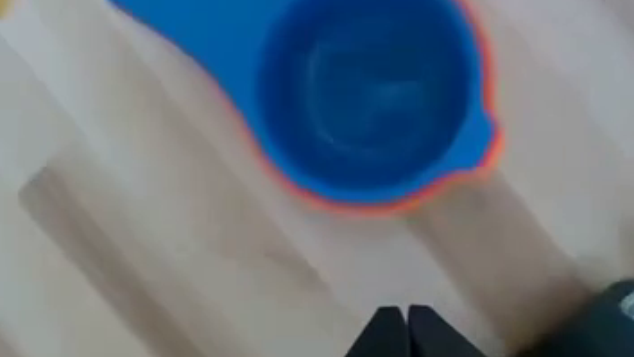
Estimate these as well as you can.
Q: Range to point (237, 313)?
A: 0.261m
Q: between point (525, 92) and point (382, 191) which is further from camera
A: Point (525, 92)
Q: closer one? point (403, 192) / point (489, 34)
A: Point (403, 192)
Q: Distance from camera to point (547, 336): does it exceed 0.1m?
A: Yes
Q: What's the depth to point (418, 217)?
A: 0.247m
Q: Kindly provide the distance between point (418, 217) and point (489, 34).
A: 0.080m
